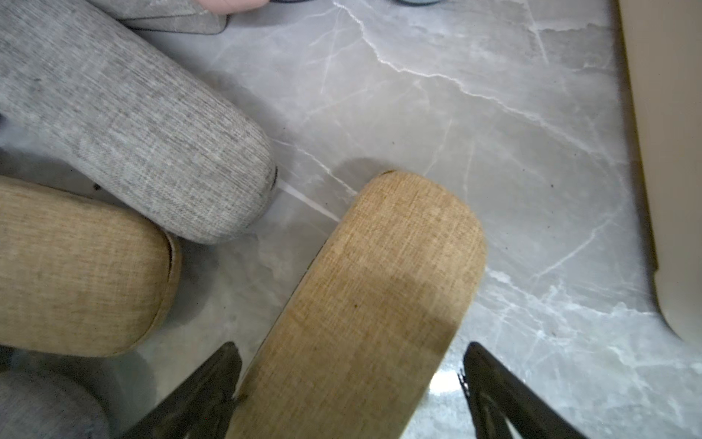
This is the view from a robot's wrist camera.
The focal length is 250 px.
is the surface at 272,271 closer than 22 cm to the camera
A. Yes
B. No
A.
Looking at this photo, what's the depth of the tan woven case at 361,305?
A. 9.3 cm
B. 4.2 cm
A.
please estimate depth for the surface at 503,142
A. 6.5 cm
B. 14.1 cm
B.
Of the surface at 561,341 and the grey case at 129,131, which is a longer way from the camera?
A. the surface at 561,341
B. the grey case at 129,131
A.
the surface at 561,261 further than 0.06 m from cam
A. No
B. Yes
B.
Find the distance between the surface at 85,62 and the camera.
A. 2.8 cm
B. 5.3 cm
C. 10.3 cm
C.
